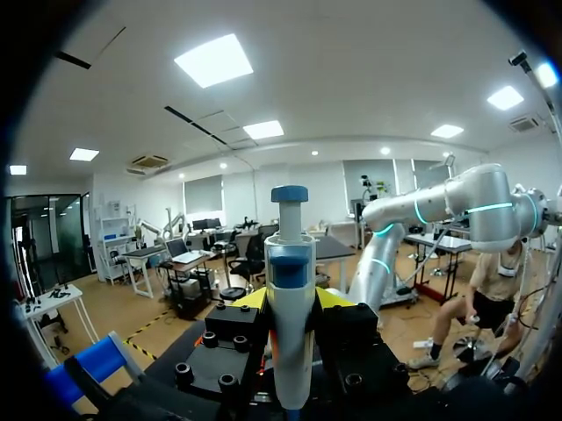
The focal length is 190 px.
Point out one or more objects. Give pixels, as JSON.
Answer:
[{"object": "pipette", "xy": [290, 333]}]

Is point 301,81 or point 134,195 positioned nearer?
point 301,81

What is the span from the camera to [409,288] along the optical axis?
6.273 feet

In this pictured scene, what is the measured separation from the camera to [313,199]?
518.7 centimetres

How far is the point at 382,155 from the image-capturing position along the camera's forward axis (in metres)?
4.497

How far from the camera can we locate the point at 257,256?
263.2cm

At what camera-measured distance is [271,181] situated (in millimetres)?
5218

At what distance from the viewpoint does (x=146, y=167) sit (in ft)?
11.021

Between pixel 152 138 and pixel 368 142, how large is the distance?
4126mm

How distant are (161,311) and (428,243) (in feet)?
11.805

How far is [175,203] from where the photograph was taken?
5426 millimetres

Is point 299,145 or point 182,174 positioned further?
point 182,174

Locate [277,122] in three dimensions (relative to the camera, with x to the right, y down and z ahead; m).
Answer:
(-0.183, -1.503, 2.608)

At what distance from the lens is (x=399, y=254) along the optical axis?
3774 millimetres

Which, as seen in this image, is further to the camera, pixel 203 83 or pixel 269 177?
pixel 269 177

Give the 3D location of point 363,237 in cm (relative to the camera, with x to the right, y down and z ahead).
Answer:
(189.0, 45.9, 448.0)

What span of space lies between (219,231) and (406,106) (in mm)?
5318

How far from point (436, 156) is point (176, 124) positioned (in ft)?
21.381
